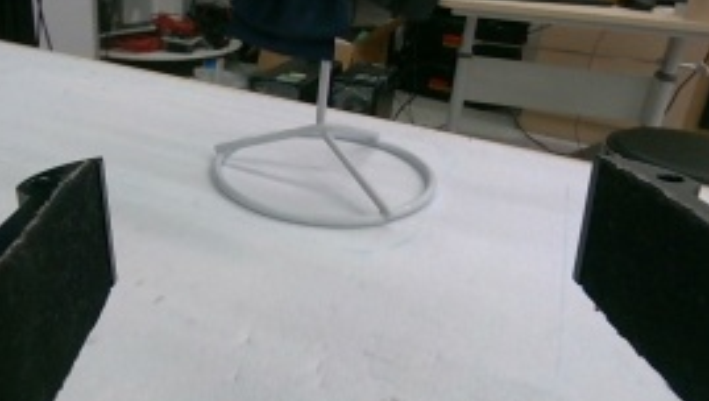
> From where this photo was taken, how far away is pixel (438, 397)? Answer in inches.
Maybe 8.0 inches.
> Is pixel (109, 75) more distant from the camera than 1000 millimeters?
No.
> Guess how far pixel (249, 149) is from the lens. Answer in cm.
About 38.1 centimeters.
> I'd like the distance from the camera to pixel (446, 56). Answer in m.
I'd estimate 2.868 meters.
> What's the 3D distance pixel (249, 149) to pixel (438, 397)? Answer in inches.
roughly 9.0 inches
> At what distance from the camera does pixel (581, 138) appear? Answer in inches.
101.2 inches, roughly.
